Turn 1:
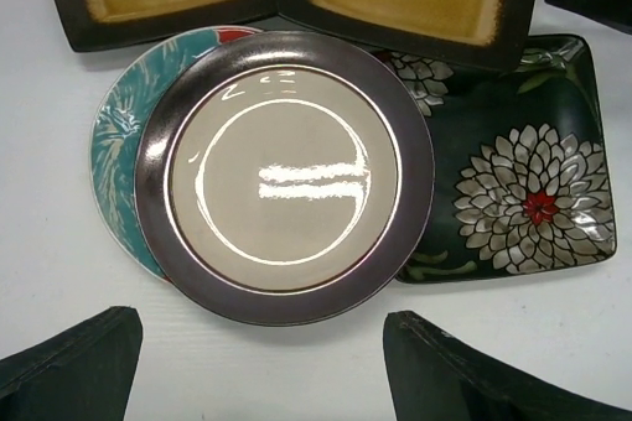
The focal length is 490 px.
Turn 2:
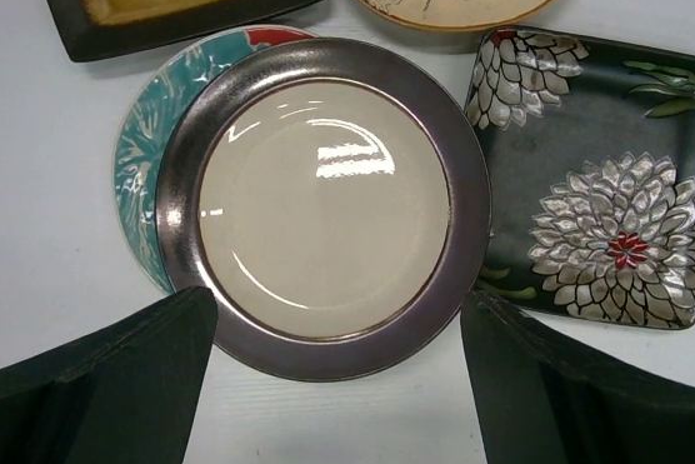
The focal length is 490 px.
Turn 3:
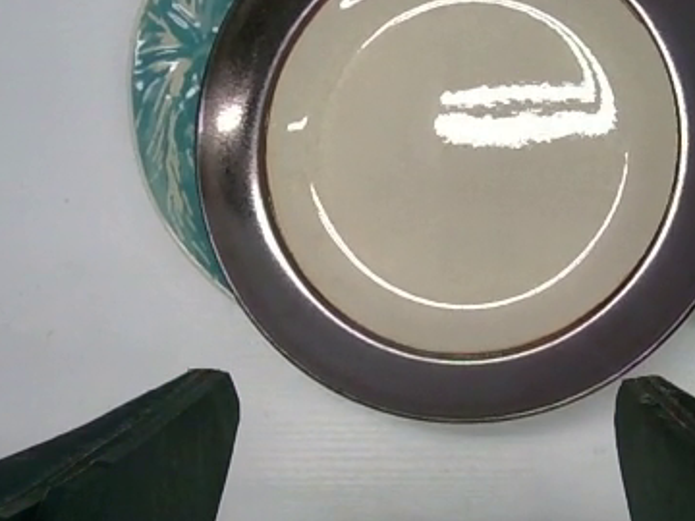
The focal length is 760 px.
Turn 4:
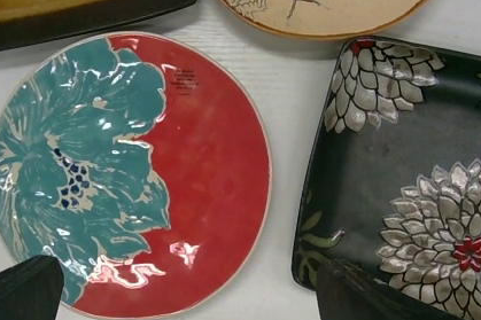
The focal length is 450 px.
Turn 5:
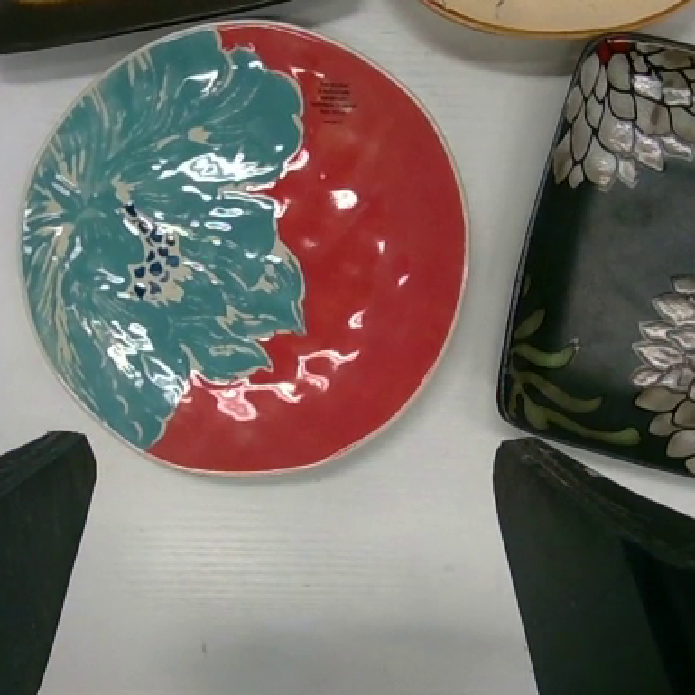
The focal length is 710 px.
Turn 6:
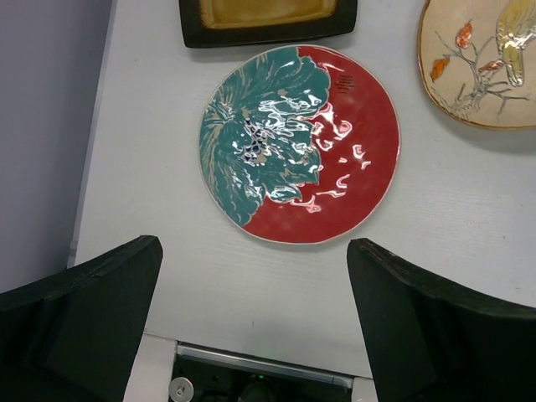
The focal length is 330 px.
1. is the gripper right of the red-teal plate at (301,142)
No.
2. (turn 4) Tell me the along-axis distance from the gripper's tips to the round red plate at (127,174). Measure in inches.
~6.4 inches.
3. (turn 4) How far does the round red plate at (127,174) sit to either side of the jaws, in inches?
Left: 2.1 inches.
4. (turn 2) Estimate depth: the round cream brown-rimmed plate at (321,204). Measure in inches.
~13.3 inches.
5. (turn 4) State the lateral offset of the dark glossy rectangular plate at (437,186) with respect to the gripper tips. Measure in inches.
Right: 7.3 inches.
